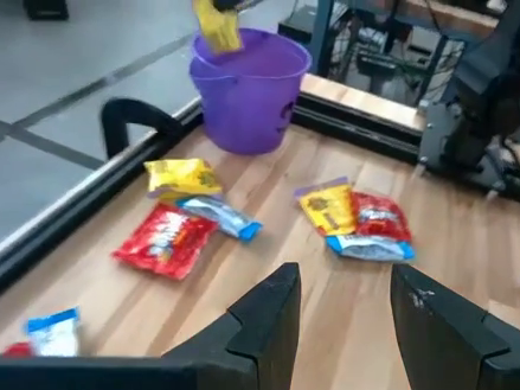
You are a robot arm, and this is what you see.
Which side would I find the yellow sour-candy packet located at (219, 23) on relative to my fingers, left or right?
Left.

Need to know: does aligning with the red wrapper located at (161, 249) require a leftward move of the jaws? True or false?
True

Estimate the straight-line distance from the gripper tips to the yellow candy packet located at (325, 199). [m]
It's 0.35 meters.

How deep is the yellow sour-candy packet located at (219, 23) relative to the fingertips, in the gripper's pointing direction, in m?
Roughly 0.35 meters ahead of the tips.

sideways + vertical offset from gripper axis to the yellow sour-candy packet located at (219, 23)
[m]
To line the gripper up with the yellow sour-candy packet located at (219, 23) in its own frame, it should move 0.11 meters left and 0.11 meters up.

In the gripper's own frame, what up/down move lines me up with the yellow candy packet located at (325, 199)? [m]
The up/down move of the end effector in its own frame that lines it up with the yellow candy packet located at (325, 199) is 0.08 meters down.

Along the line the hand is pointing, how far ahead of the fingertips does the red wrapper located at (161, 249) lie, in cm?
The red wrapper located at (161, 249) is 23 centimeters ahead.

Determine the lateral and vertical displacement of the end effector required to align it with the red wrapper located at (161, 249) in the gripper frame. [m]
In the tool frame, pointing the fingers straight at the red wrapper located at (161, 249) calls for a shift of 0.16 meters left and 0.10 meters down.

